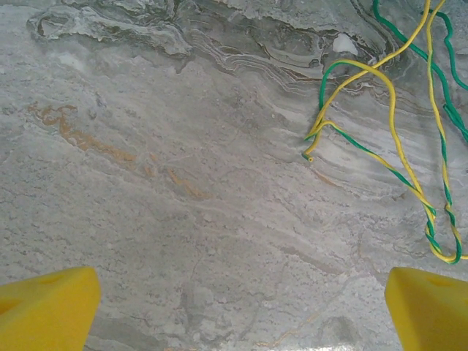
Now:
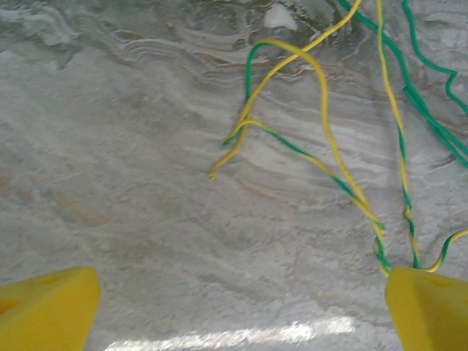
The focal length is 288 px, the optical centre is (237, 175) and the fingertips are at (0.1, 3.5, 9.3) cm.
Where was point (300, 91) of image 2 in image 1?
[360, 103]
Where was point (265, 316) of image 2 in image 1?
[335, 287]
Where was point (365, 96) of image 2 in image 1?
[412, 111]
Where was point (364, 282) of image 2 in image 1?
[414, 264]
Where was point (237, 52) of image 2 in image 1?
[312, 69]
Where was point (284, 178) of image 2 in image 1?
[349, 172]
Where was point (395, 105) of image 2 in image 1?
[439, 118]
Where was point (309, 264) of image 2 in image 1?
[369, 244]
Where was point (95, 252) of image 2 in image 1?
[200, 222]
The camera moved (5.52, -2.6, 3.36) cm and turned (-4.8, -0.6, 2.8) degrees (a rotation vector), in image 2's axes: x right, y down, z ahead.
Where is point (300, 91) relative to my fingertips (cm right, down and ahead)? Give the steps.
Same point in image 1: (360, 103)
Lens distortion: small
Without the rotation = (360, 103) rotated by (4.8, 0.6, -2.8) degrees = (362, 70)
Shift in x = 362 - 300 = 62 px
Pixels from centre = 362 - 237 = 125 px
Depth = (focal length · move right - pixels from centre · move ahead) / shift = (288 · 5.52 - 125 · 3.36) / 62 = (1589.76 - 420) / 62 = 1169.76 / 62 = 18.9 cm
Right of the camera = (x - centre x) · depth / focal length = (300 - 237) · 18.9 / 288 = 4.1 cm
Down from the camera = (y - centre y) · depth / focal length = (91 - 175) · 18.9 / 288 = -5.5 cm
Offset = (right, down, depth) - fingertips = (4.1, -5.5, 18.9) - (0.1, 3.5, 9.3) = (4.0, -9.0, 9.6) cm
Is that point where the fingertips would close? no
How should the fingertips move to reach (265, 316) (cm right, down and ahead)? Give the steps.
Same point in image 1: (335, 287)
Lens distortion: small
Without the rotation = (335, 287) rotated by (4.8, 0.6, -2.8) degrees = (340, 256)
Shift in x = 340 - 265 = 75 px
Pixels from centre = 340 - 237 = 103 px
Depth = (focal length · move right - pixels from centre · move ahead) / shift = (288 · 5.52 - 103 · 3.36) / 75 = (1589.76 - 346.08) / 75 = 1243.68 / 75 = 16.6 cm
Right of the camera = (x - centre x) · depth / focal length = (265 - 237) · 16.6 / 288 = 1.6 cm
Down from the camera = (y - centre y) · depth / focal length = (316 - 175) · 16.6 / 288 = 8.1 cm
Offset = (right, down, depth) - fingertips = (1.6, 8.1, 16.6) - (0.1, 3.5, 9.3) = (1.5, 4.6, 7.3) cm
Is that point where the fingertips would close? no
